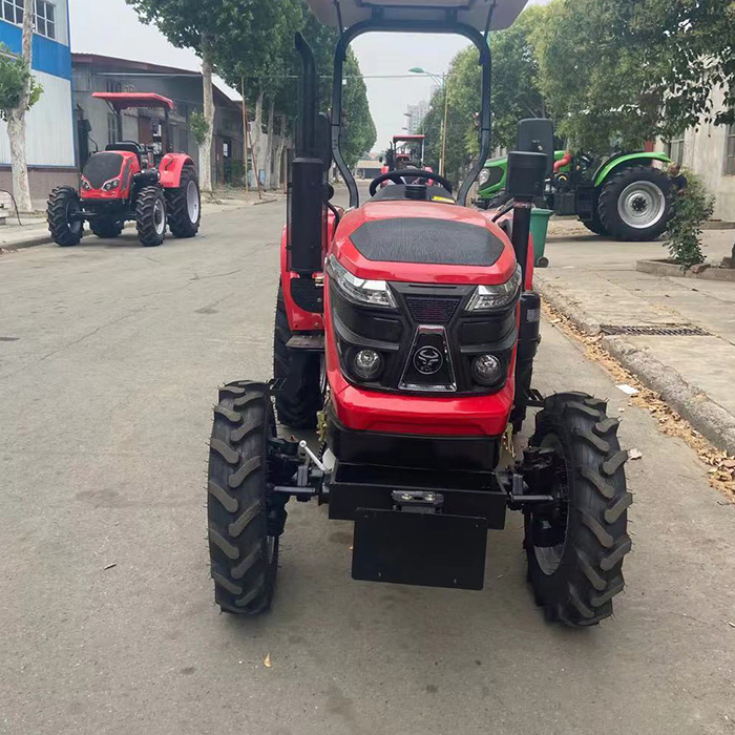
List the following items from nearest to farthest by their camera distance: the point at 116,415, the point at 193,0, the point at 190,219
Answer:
the point at 116,415, the point at 190,219, the point at 193,0

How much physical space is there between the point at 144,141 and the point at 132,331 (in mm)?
34103

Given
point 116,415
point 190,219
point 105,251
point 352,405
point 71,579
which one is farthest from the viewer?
point 190,219

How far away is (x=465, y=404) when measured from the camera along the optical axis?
2828 millimetres

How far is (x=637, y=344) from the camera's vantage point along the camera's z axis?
7.25m

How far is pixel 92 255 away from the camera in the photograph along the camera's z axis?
14.2 metres

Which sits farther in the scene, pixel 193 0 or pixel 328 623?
pixel 193 0

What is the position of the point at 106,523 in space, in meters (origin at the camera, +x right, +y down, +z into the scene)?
(-1.24, 0.74, 3.91)

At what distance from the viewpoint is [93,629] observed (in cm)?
304

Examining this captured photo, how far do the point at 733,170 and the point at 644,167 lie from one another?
477 cm

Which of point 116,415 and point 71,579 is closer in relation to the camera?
point 71,579

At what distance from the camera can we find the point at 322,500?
3.08m

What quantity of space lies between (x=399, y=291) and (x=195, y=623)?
1.47m

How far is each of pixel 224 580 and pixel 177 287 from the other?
27.2 feet

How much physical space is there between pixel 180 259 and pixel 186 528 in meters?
10.4

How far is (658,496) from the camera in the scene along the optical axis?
4.38 m

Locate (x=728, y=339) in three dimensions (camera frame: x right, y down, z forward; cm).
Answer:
(326, -25, 744)

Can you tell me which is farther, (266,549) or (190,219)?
(190,219)

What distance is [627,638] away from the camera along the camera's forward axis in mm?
3066

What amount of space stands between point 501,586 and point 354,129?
6481 centimetres

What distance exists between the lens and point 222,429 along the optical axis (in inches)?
121

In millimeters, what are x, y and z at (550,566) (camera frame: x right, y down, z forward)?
(731, 794, 3281)

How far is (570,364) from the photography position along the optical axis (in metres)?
7.11
